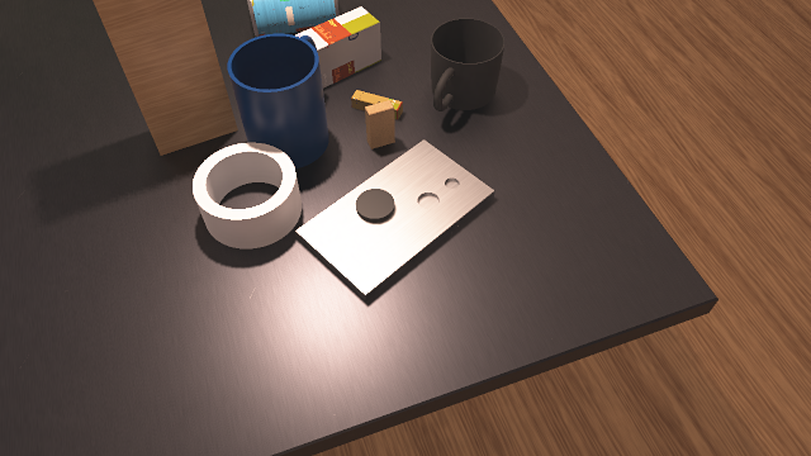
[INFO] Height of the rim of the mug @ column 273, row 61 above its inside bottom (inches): 4.2
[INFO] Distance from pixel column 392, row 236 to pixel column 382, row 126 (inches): 5.4
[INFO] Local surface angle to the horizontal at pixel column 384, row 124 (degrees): 90
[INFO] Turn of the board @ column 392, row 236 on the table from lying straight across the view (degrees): 44
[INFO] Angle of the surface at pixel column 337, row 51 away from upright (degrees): 0
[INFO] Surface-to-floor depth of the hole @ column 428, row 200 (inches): 0.2
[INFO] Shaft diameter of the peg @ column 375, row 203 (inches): 1.6
